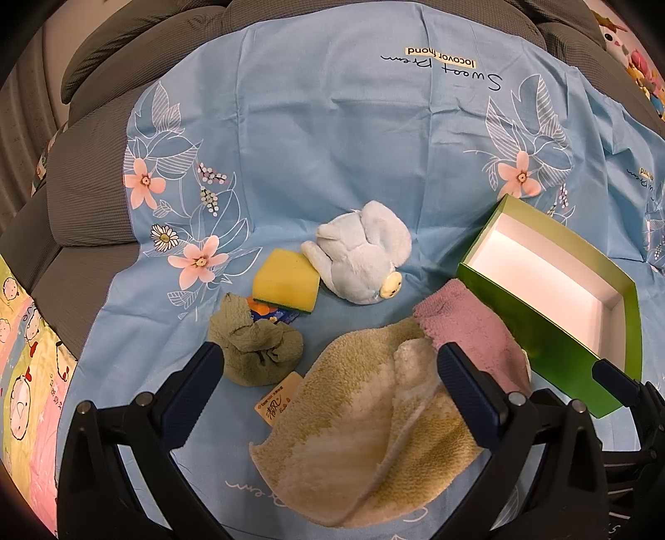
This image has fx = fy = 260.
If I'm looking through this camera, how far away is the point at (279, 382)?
0.234 m or so.

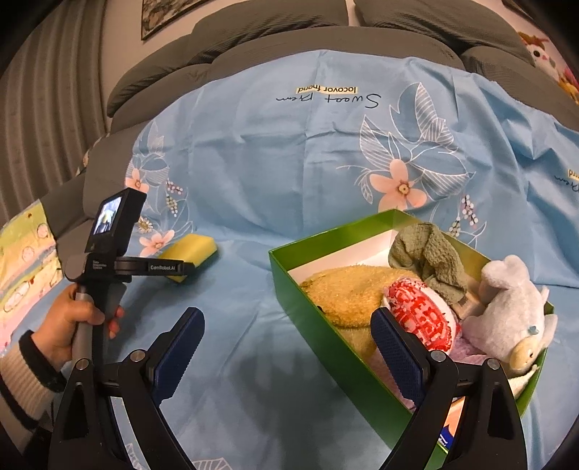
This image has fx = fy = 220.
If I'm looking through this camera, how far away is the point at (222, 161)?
0.394 m or so.

